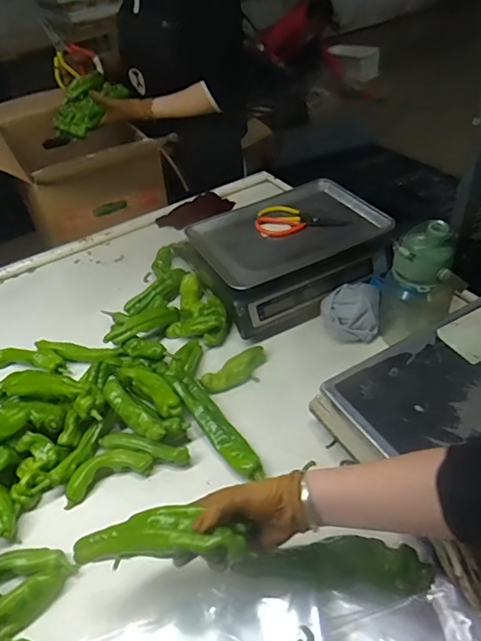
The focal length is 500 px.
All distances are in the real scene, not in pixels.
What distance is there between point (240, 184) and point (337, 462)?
2.691 ft

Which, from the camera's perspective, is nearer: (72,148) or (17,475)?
(17,475)

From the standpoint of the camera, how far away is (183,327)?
0.890 meters

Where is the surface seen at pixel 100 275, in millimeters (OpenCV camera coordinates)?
(-305, -98, 1086)

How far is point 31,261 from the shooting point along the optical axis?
3.605ft

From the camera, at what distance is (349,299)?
0.832m

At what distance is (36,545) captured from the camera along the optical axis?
64.6 centimetres

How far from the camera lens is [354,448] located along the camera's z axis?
643 mm

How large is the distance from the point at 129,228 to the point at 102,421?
0.586 metres

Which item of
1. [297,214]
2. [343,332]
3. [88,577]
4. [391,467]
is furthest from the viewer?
[297,214]

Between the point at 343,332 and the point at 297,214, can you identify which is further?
the point at 297,214

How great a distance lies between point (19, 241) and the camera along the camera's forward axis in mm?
2399

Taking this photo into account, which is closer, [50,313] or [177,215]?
[50,313]

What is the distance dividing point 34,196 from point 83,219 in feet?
0.375

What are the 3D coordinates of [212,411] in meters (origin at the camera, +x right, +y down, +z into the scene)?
(-0.042, 0.135, 0.741)

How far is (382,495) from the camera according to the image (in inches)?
18.48

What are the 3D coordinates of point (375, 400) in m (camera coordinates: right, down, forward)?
(0.172, 0.101, 0.634)

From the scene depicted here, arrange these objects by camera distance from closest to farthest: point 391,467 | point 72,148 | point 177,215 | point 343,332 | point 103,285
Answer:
1. point 391,467
2. point 343,332
3. point 103,285
4. point 177,215
5. point 72,148

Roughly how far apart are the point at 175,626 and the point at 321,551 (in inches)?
7.25

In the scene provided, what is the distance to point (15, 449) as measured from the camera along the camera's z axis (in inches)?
27.37

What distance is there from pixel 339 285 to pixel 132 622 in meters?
0.594

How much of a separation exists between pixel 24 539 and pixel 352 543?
0.419 meters

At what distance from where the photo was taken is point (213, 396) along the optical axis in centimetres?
79.8
